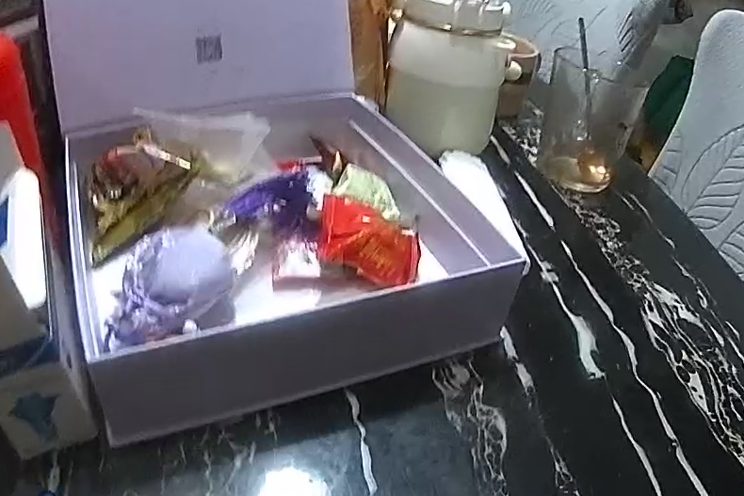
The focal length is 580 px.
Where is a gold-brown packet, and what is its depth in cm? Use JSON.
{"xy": [133, 185], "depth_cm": 35.2}
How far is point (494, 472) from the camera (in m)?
0.259
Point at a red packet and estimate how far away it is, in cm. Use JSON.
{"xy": [373, 247], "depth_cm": 32.5}
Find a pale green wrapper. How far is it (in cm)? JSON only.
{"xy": [368, 190], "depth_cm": 37.0}
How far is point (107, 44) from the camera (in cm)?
35.0
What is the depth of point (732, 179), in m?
0.429
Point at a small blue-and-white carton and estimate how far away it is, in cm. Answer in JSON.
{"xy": [15, 341], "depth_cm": 20.8}
